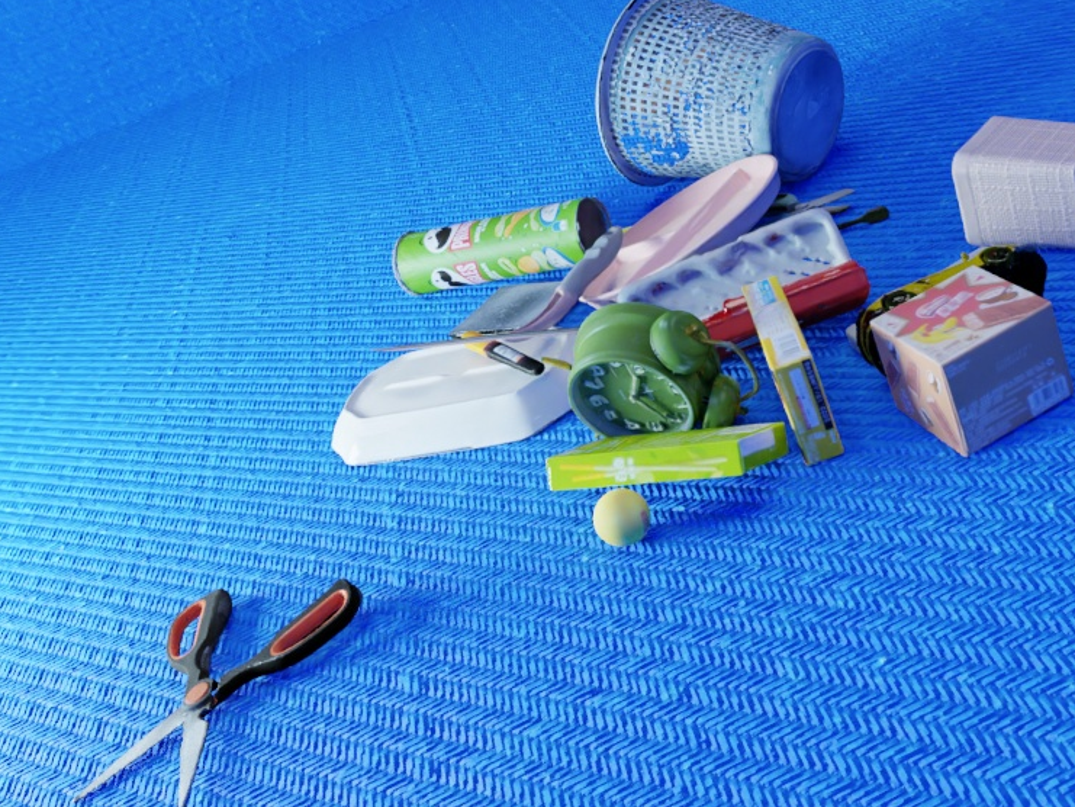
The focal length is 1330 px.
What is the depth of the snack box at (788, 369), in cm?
98.6
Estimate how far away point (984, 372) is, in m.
0.888
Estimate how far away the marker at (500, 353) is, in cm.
116.9
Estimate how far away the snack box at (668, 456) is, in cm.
96.3
